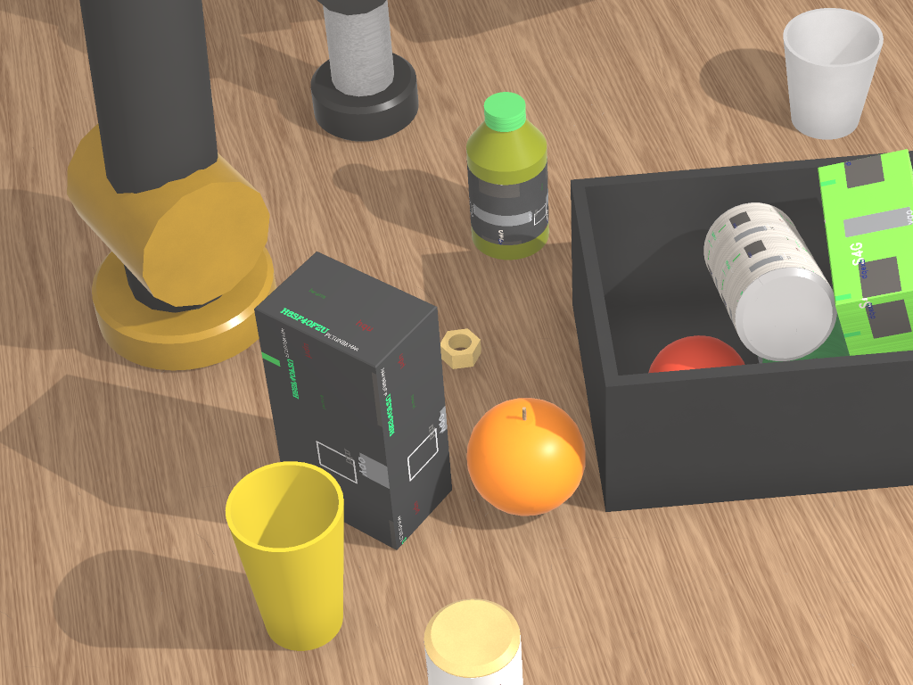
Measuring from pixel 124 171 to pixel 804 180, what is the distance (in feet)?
1.534

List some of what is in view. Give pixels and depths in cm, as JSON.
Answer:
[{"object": "cup", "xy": [829, 87], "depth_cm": 153.0}, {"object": "bottle", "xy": [507, 181], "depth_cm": 144.1}]

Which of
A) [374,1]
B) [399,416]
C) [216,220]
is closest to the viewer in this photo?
[399,416]

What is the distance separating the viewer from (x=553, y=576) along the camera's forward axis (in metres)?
1.280

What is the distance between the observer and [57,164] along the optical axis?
63.19 inches

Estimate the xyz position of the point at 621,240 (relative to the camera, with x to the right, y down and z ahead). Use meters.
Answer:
(0.117, -0.072, 1.405)

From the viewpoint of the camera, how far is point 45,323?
1473 millimetres

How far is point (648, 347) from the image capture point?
4.654 feet

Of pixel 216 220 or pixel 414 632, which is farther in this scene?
pixel 216 220

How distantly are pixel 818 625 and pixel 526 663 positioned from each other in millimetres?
185

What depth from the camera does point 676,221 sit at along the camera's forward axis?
4.579ft

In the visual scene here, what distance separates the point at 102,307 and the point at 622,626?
0.452 m

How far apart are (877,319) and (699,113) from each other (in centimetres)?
39.1

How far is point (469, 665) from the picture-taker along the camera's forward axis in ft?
3.513

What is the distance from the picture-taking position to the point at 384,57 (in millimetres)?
1577

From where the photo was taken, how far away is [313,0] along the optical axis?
1749 mm

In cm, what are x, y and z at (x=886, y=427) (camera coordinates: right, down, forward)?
(27.7, 5.5, 127.6)

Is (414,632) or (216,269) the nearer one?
(414,632)
